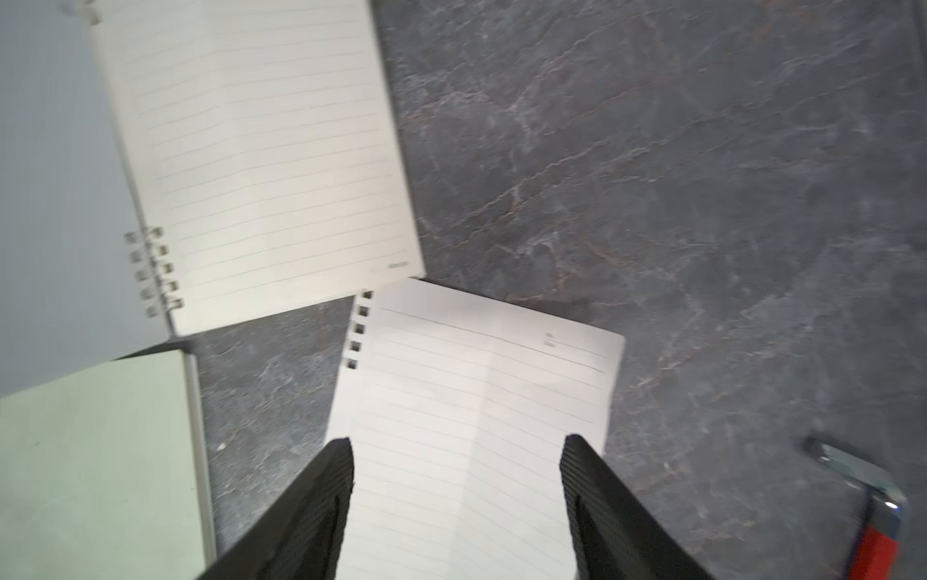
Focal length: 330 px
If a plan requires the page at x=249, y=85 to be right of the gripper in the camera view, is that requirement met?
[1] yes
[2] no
[2] no
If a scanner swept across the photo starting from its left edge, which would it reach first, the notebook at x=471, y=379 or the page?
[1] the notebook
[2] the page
[2] the page
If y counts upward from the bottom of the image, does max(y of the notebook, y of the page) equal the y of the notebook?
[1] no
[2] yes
[1] no
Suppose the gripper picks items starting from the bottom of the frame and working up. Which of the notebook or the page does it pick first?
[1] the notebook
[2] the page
[1] the notebook
